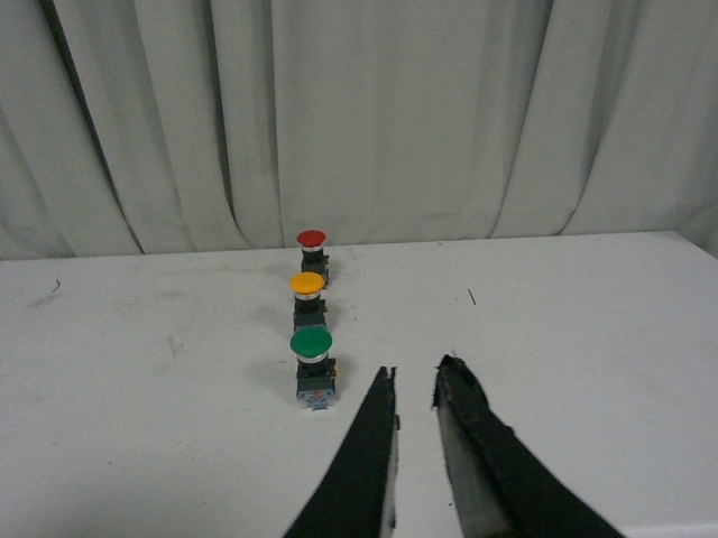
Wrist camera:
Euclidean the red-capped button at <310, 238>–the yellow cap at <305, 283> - 11 cm
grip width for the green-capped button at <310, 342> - 4 cm
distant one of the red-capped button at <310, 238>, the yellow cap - The red-capped button
